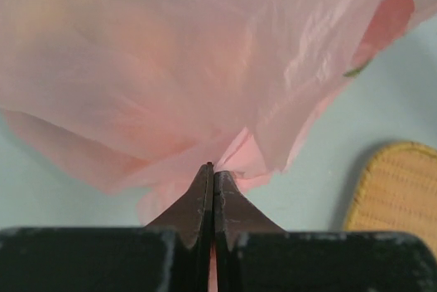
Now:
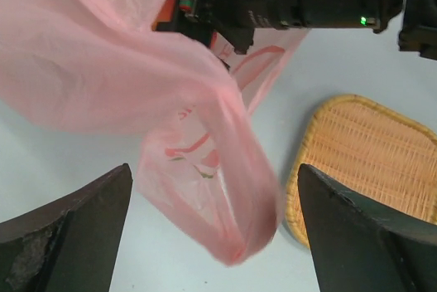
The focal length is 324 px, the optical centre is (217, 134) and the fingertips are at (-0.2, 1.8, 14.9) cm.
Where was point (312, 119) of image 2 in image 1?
[364, 172]
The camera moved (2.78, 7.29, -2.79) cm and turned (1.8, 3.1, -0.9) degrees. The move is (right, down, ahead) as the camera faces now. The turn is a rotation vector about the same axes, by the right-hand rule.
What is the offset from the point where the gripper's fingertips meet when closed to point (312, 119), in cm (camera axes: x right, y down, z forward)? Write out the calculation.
Same point in image 1: (364, 172)
Lens distortion: small
Corrected for the turn = (364, 172) rotated by (-1.8, -3.1, 0.9) degrees = (343, 184)
Disparity in y = 184 - 119 = 65 px
Pixels from centre = 184 - 134 = 50 px
Depth = (focal length * move down - pixels from centre * move ahead) / disparity = (324 * 7.29 - 50 * (-2.79)) / 65 = (2361.96 - (-139.5)) / 65 = 2501.46 / 65 = 38.5 cm
Right of the camera = (x - centre x) * depth / focal length = (312 - 217) * 38.5 / 324 = 11.3 cm
Down from the camera = (y - centre y) * depth / focal length = (119 - 134) * 38.5 / 324 = -1.8 cm
From the fingertips = (right, down, depth) - fingertips = (11.3, -1.8, 38.5) - (-0.2, 1.8, 14.9) = (11.5, -3.6, 23.6) cm
Would the fingertips close on that exact spot? no
